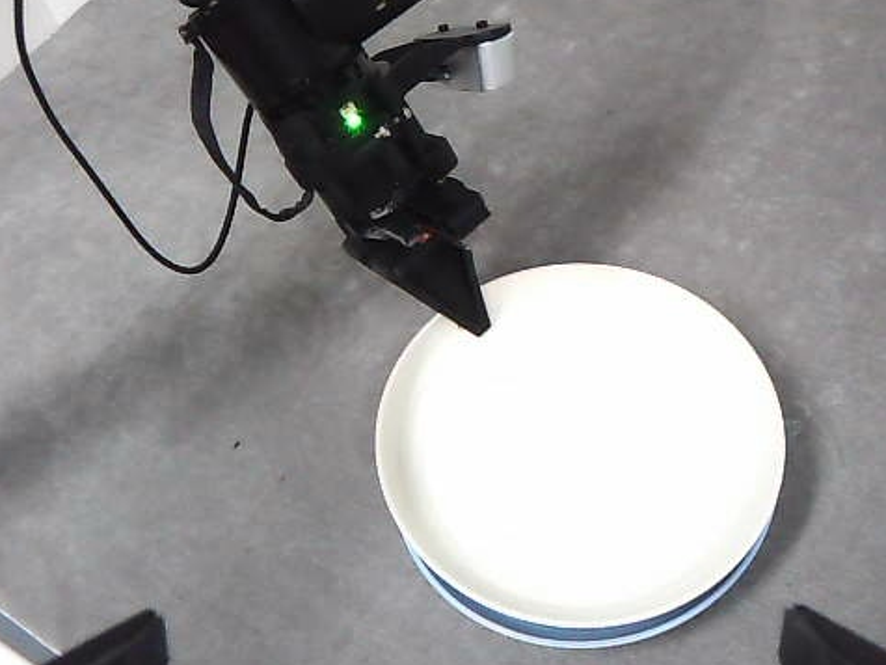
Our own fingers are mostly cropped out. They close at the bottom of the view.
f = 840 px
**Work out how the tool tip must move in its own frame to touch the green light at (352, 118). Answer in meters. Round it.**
0.06 m left, 0.07 m up, 0.32 m forward.

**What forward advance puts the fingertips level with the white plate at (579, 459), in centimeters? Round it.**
~30 cm.

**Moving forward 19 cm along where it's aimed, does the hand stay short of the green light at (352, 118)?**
Yes.

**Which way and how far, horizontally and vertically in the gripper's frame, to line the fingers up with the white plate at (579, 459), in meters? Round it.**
0.06 m right, 0.10 m down.

